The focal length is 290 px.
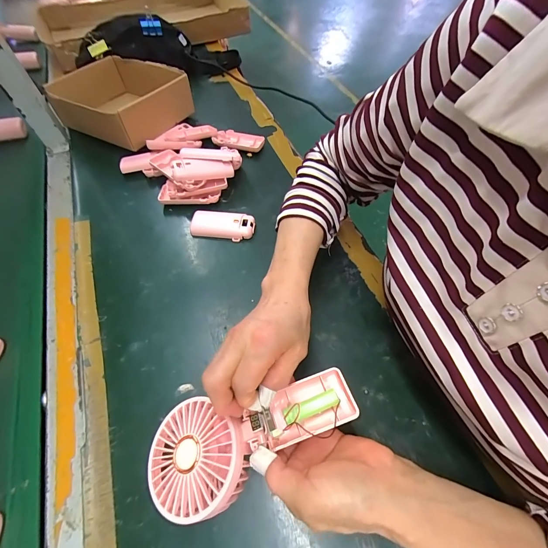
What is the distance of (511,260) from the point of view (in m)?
0.19

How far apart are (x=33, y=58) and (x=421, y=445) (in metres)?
1.25

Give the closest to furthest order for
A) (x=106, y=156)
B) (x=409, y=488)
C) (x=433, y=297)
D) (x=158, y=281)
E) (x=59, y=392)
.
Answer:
1. (x=409, y=488)
2. (x=433, y=297)
3. (x=59, y=392)
4. (x=158, y=281)
5. (x=106, y=156)

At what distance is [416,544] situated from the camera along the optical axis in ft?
0.59

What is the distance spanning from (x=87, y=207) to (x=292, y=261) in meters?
0.38

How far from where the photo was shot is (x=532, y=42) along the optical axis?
0.16 m

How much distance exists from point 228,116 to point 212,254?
38.1 centimetres

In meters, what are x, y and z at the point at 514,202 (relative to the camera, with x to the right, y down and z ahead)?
(0.156, -0.046, 0.187)

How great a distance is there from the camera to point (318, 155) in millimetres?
342

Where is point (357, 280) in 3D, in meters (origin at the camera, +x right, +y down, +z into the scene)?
(0.112, 0.009, 0.390)

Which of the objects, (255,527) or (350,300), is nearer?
(255,527)

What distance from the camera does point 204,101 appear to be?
66.0 centimetres

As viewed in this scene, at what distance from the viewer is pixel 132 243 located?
428mm

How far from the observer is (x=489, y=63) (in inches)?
7.21

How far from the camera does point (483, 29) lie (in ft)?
0.60

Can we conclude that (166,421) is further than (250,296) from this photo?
No

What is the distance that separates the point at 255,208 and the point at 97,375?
12.15 inches

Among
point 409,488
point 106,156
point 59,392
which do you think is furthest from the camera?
point 106,156

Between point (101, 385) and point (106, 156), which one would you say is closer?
point (101, 385)

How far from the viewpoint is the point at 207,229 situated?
0.43 metres

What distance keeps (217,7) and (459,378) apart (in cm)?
140.6

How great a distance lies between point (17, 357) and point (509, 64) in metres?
0.54

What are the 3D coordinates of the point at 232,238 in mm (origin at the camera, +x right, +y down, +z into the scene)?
(-61, -53, 428)
